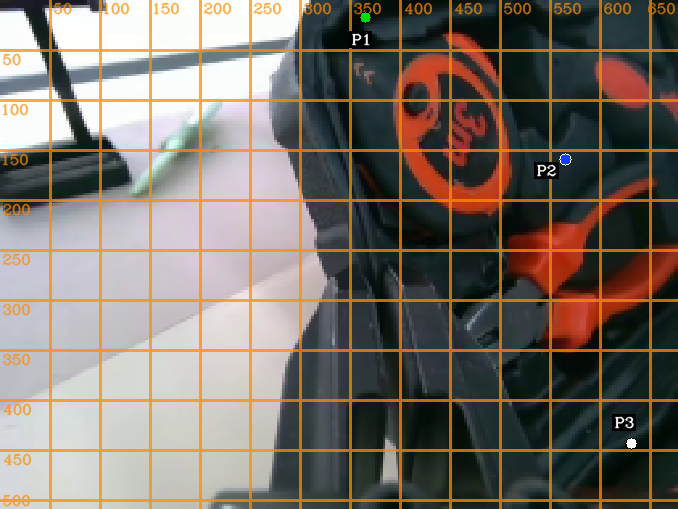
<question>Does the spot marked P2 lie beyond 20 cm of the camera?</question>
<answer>nope</answer>
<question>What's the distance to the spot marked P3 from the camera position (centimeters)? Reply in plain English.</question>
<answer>The spot marked P3 is at a depth of 13.9 cm.</answer>
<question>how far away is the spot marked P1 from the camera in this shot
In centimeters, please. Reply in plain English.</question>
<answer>The scene depth at the spot marked P1 is 10.5 cm.</answer>
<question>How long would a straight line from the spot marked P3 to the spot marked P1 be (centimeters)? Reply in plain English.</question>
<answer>The spot marked P3 and the spot marked P1 sit about 15.7 cm from each other.</answer>
